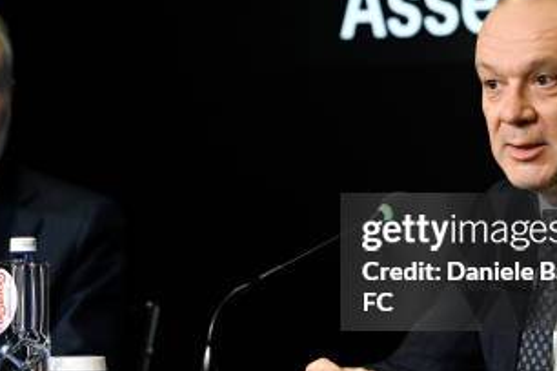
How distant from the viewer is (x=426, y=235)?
7633mm

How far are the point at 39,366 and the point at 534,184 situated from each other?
1.28m

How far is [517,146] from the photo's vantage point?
563cm

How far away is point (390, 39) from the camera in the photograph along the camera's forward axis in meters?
8.31

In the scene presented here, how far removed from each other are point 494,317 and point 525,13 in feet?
1.79

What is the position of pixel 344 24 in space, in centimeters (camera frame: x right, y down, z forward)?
(18, -44, 846)

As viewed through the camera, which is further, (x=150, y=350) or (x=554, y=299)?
(x=150, y=350)

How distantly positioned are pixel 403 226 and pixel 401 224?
0.03m

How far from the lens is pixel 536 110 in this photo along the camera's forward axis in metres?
5.61

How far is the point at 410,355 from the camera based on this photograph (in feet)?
18.9

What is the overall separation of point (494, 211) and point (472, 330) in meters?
0.59

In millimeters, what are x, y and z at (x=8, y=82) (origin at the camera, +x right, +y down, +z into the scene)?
(-655, -249, 7536)

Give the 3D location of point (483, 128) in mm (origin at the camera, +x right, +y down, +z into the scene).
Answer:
(540, -151, 8217)

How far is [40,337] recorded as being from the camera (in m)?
4.82

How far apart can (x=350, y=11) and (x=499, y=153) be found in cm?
282

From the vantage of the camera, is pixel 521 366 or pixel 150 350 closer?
pixel 521 366

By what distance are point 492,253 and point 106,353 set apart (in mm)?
1276

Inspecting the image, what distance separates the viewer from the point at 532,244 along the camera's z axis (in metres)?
5.81

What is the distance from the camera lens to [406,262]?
8196 mm

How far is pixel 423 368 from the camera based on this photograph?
5.69 metres
